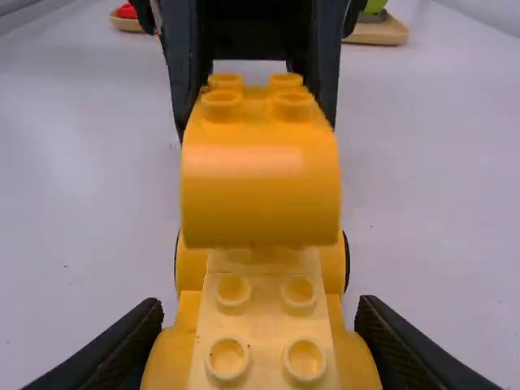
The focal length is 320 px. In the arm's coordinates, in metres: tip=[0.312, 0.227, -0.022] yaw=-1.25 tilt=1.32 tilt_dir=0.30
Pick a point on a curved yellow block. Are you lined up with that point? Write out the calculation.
Curved yellow block: at (260, 188)
Where the gripper would land if lowered vertically: (263, 315)
Offset right in the image ≈ -0.004 m
Offset up in the image ≈ -0.003 m
Image right, in the arm's axes = (cos(yaw), sin(yaw)) = (cos(-1.25), sin(-1.25)) = (0.315, -0.949)
Image up, in the arm's axes = (-sin(yaw), cos(yaw)) = (0.949, 0.315)
Move = offset right · image right + offset up · image up = -0.004 · (0.315, -0.949) + (-0.003) · (0.949, 0.315) = (-0.004, 0.003) m
Goal = tip + move = (0.312, 0.227) + (-0.004, 0.003) = (0.308, 0.230) m
Length of the move = √((-0.004)² + 0.003²) = 0.005 m
Lined up (within 0.02 m)? 0.005 < 0.02, so yes
